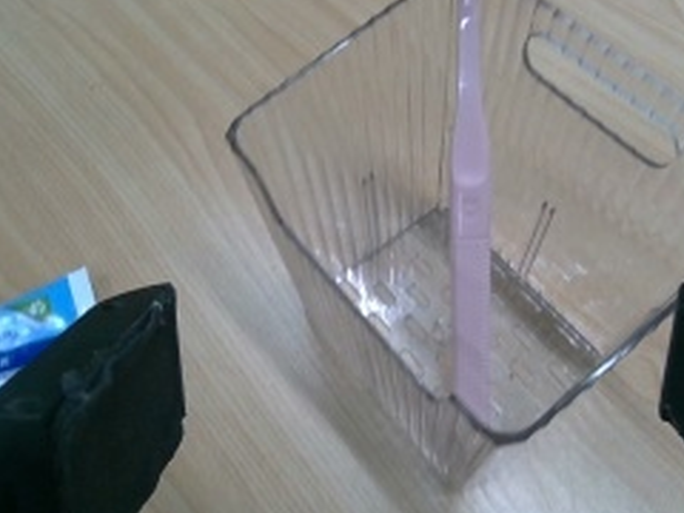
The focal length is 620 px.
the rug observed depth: Can't see any rug
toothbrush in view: Yep
